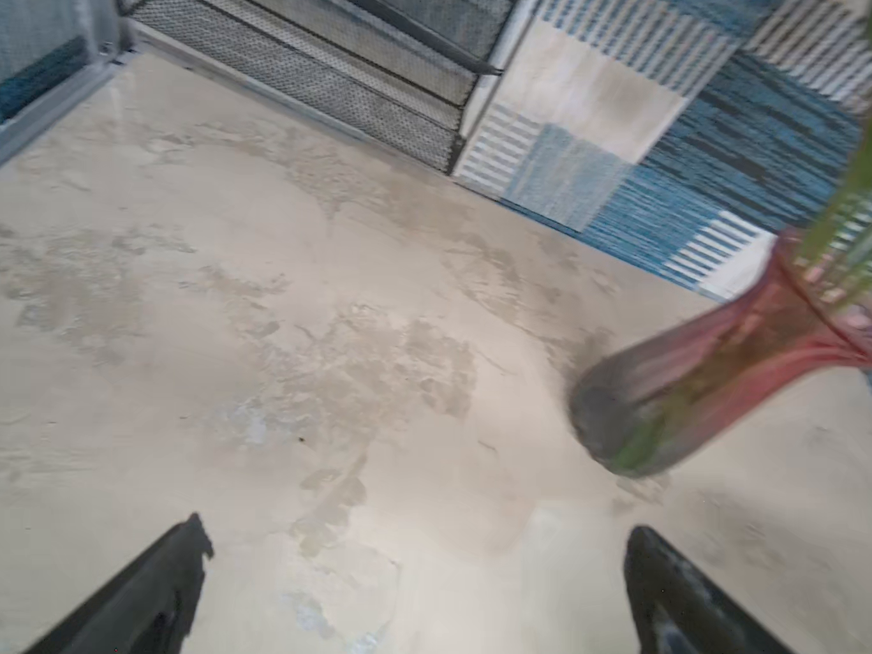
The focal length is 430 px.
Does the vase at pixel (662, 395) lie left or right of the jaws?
Looks like right.

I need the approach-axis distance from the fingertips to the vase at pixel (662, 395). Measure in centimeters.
Looks like 21.2 cm.

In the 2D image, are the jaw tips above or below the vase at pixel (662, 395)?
In the 2D image, the jaw tips are below the vase at pixel (662, 395).

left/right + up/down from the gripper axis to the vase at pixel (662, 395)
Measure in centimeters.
The gripper should go 19.3 cm right and 12.3 cm down.

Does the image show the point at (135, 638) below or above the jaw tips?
The point at (135, 638) appears below the jaw tips in the image.

